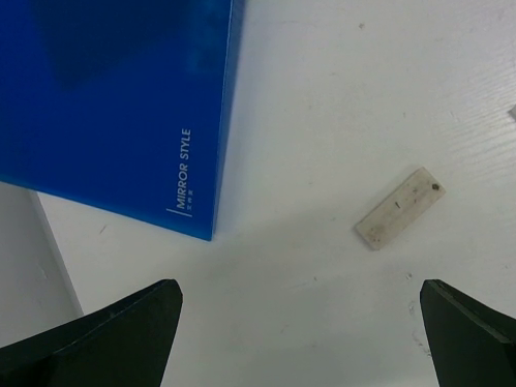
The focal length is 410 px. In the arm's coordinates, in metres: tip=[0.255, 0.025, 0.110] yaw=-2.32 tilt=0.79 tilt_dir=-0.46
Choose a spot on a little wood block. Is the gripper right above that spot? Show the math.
Little wood block: at (397, 207)
Going straight down, the gripper lands at: (355, 245)
Gap right in the image: about 0.027 m
Gap up in the image: about 0.025 m
Image right, in the arm's axes = (cos(yaw), sin(yaw)) = (cos(-2.32), sin(-2.32)) = (-0.681, -0.732)
Image up, in the arm's axes = (-sin(yaw), cos(yaw)) = (0.732, -0.681)
Move = gap right * image right + gap up * image up = 0.027 * (-0.681, -0.732) + 0.025 * (0.732, -0.681) = (0.000, -0.037) m
New position = tip + move = (0.255, 0.025) + (0.000, -0.037) = (0.255, -0.012) m
Distance to move = sqrt(0.000^2 + (-0.037)^2) = 0.037 m
Lined up (within 0.02 m)? 0.037 >= 0.02, so no
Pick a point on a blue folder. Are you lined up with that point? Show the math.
Blue folder: at (107, 93)
Going straight down, the gripper lands at: (355, 245)
Gap right in the image: about -0.175 m
Gap up in the image: about 0.105 m
Image right, in the arm's axes = (cos(yaw), sin(yaw)) = (cos(-2.32), sin(-2.32)) = (-0.681, -0.732)
Image up, in the arm's axes = (-sin(yaw), cos(yaw)) = (0.732, -0.681)
Move = gap right * image right + gap up * image up = -0.175 * (-0.681, -0.732) + 0.105 * (0.732, -0.681) = (0.196, 0.057) m
New position = tip + move = (0.255, 0.025) + (0.196, 0.057) = (0.451, 0.082) m
Distance to move = sqrt(0.196^2 + 0.057^2) = 0.204 m
Lined up (within 0.02 m)? 0.204 >= 0.02, so no
